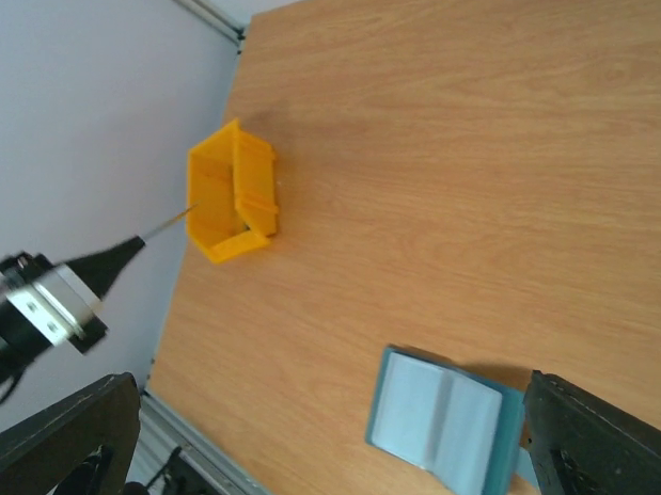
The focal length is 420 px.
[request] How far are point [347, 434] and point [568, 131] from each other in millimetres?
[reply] 382 millimetres
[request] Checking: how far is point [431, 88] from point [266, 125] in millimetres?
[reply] 287 millimetres
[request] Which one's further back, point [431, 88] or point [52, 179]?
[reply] point [52, 179]
